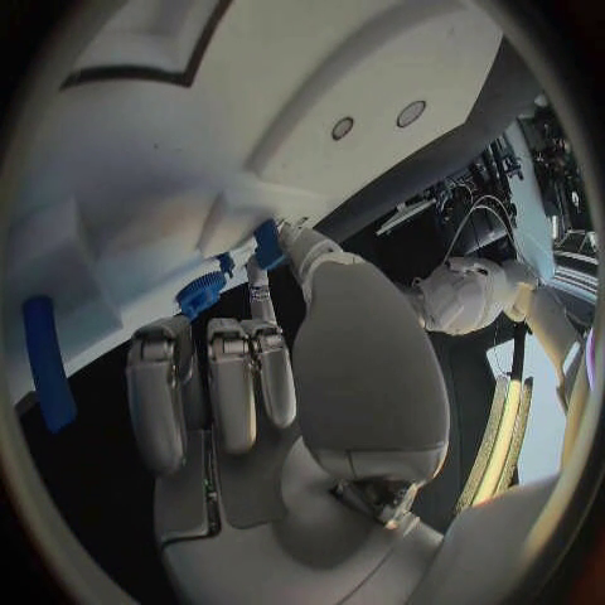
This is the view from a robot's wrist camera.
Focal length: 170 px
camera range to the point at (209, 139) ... 4.5 centimetres
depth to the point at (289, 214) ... 13.7 centimetres
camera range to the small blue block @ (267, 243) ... 11.8 centimetres
